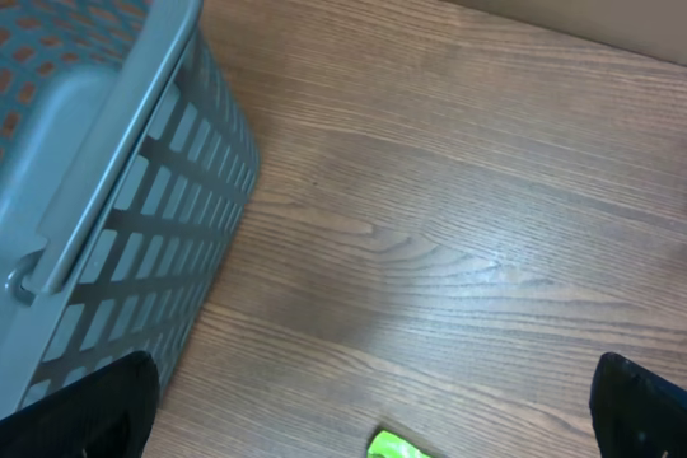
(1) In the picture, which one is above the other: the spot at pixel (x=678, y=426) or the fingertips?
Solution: the fingertips
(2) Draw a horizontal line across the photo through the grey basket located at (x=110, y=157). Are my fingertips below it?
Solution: yes
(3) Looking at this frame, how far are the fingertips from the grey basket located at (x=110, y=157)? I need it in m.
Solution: 0.12 m
